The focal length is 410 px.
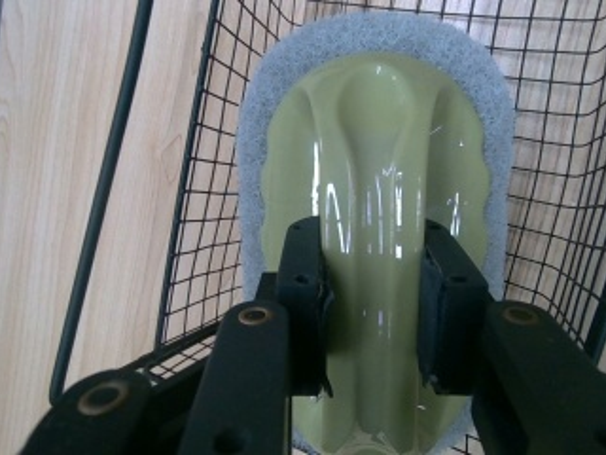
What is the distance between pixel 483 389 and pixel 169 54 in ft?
0.847

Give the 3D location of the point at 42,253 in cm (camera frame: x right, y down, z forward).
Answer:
(-19.6, 1.9, 31.8)

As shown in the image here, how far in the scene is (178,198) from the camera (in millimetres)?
159

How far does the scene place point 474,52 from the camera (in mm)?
99

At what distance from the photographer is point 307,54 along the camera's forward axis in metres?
0.108

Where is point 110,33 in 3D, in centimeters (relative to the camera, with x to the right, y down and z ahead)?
(-12.8, -12.9, 27.9)

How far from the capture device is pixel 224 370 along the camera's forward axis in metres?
0.059

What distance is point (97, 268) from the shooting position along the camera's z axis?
29.5cm

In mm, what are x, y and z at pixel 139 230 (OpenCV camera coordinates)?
(-108, 2, 277)

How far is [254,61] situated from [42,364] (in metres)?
0.280

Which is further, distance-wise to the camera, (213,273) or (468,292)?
(213,273)

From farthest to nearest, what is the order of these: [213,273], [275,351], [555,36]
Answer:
[213,273] > [555,36] > [275,351]

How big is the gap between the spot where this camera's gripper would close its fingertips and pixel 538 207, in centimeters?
11.3

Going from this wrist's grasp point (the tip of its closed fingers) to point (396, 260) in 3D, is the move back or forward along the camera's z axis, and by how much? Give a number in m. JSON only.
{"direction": "back", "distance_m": 0.029}

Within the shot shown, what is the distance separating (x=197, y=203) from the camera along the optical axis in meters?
0.253

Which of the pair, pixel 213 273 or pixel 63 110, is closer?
pixel 213 273

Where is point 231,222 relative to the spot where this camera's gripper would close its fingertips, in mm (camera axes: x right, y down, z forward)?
(-56, -10, 130)

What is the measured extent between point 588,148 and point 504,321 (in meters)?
0.143

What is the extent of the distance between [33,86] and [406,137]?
331 millimetres

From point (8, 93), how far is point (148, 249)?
0.585ft

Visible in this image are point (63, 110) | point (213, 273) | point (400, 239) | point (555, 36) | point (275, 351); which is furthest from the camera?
point (63, 110)

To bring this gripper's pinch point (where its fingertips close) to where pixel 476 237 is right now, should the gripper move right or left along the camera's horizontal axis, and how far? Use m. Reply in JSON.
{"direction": "right", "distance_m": 0.030}

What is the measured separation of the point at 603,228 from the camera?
169mm

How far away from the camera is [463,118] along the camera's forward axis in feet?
0.312

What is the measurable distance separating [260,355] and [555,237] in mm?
161

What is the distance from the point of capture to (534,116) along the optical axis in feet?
0.581
